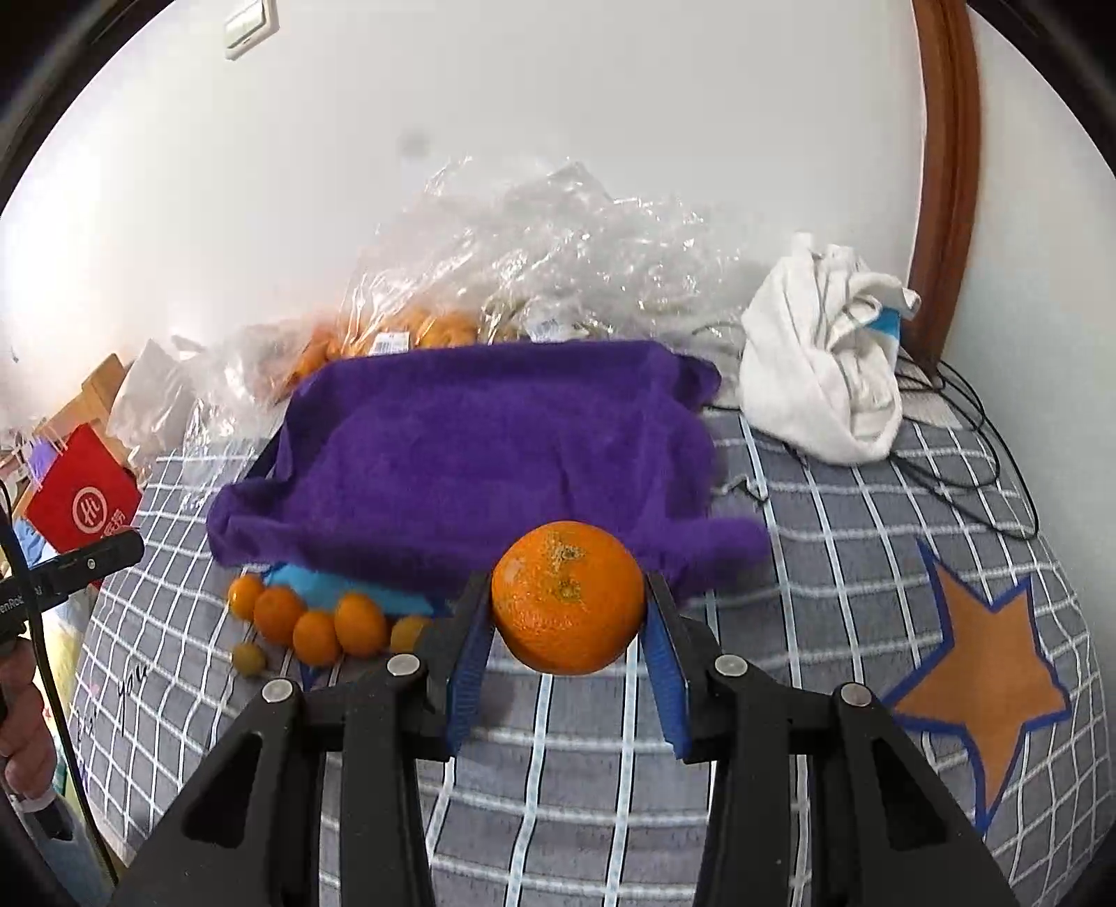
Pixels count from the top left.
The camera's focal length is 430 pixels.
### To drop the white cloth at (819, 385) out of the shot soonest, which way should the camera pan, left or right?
left

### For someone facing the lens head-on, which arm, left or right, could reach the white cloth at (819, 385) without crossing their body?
left

